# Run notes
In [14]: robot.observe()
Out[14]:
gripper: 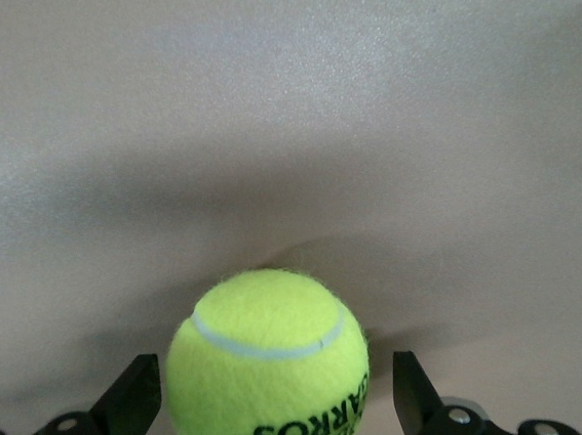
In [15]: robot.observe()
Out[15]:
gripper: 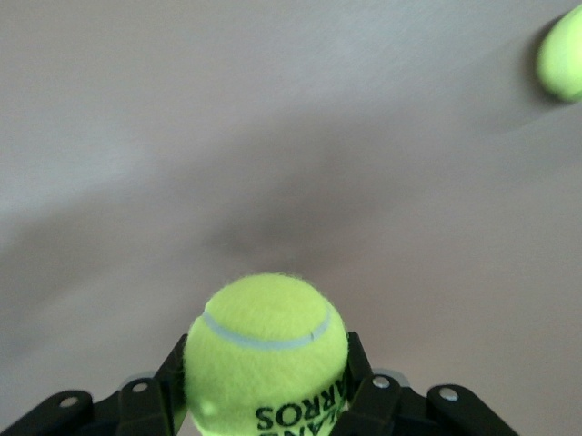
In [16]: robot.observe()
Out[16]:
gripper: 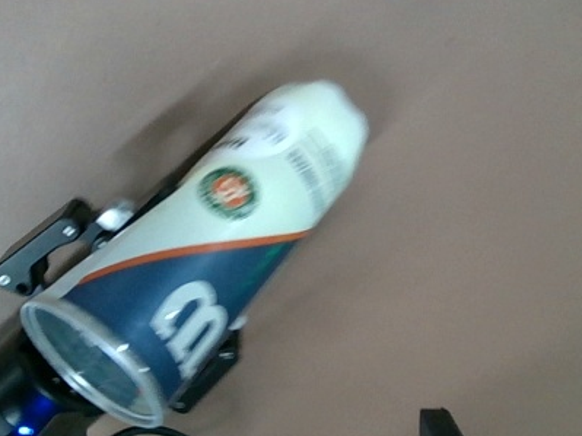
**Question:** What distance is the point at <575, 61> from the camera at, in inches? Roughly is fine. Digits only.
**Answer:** 15

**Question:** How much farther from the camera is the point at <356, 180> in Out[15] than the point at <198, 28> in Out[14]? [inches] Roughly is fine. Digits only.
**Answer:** 7

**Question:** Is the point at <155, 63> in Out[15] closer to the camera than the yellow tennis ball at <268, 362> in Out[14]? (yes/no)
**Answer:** No.

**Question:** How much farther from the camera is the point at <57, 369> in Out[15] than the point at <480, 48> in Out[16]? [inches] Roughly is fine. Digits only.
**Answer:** 3

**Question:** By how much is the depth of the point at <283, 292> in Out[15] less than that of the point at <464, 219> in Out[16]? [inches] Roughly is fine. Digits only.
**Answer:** 12

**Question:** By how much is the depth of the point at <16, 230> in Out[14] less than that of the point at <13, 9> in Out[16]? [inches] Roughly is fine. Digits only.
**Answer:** 7

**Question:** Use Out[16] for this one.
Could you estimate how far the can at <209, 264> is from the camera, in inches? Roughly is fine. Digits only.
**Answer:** 10

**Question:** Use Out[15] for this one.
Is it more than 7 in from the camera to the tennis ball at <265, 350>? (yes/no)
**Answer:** No.

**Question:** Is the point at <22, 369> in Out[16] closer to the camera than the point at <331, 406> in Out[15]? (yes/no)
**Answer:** No.

